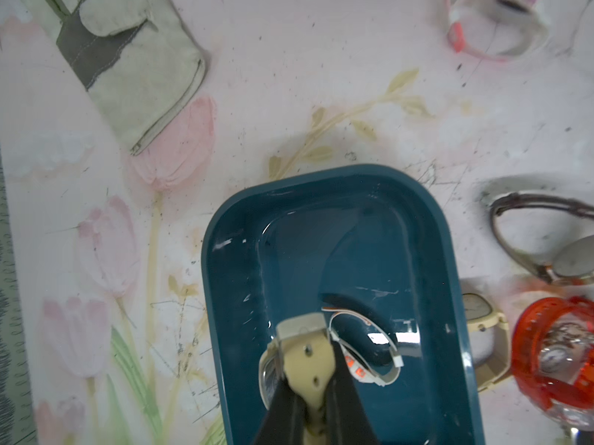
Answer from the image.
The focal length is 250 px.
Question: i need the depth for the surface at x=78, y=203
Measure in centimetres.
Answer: 30.3 cm.

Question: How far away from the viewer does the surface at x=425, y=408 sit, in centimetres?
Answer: 20.2 cm.

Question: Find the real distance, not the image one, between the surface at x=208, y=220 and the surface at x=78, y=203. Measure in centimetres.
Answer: 16.9 cm.

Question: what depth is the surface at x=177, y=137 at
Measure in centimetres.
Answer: 26.1 cm.

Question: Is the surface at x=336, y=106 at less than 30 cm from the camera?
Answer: Yes.

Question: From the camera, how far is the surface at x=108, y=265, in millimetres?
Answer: 295 mm.

